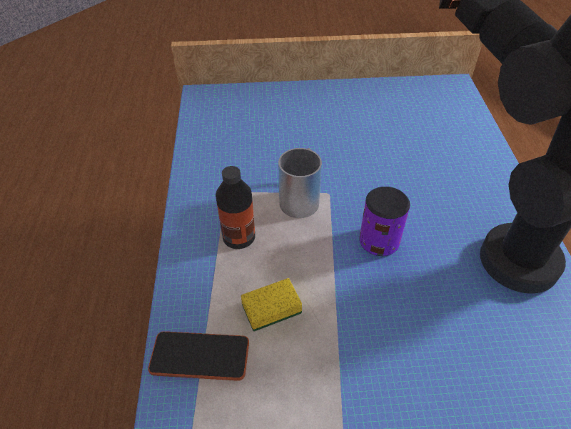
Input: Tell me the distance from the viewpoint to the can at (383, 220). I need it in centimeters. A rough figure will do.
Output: Looks like 80 cm.
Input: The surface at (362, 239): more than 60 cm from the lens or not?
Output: Yes
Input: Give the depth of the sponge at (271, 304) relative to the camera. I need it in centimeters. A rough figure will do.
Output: It's about 78 cm away.
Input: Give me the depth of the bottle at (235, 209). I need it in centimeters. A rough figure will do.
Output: The depth is 81 cm.
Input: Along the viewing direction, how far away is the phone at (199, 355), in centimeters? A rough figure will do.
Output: I'd estimate 74 cm.
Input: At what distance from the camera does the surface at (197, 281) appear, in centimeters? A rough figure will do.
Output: The depth is 84 cm.
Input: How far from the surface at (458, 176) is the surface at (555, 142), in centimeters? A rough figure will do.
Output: Close to 34 cm.
